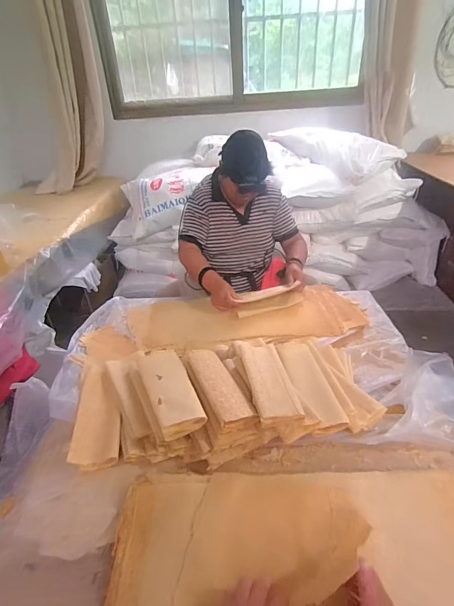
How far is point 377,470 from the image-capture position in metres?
0.729

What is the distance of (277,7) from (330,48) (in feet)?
1.395

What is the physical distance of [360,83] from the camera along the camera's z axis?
2.316 metres

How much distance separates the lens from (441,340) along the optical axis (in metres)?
1.800

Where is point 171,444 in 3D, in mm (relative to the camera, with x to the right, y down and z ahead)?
(-126, 322, 770)

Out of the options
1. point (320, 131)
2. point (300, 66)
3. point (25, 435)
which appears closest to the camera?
point (25, 435)

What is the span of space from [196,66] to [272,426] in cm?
254.7

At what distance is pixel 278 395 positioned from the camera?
2.537ft

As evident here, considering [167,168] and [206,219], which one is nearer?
[206,219]

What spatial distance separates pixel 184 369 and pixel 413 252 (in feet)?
6.263

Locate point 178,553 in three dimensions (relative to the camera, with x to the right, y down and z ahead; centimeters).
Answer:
(-8.6, 44.2, 59.9)

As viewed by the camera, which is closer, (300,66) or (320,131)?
(320,131)

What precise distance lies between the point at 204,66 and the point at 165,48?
27.9 centimetres

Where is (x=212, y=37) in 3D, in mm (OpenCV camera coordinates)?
(-97, -1785, 2276)

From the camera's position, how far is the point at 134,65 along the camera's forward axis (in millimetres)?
2318

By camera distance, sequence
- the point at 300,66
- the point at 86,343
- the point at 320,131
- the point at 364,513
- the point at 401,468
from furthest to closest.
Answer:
the point at 300,66
the point at 320,131
the point at 86,343
the point at 401,468
the point at 364,513

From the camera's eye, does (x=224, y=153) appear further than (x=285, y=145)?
No

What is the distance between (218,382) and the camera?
822 mm

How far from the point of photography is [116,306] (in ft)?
4.314

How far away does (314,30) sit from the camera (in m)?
2.239

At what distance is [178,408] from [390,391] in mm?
548

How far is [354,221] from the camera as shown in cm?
205.5

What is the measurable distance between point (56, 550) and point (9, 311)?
2.627ft
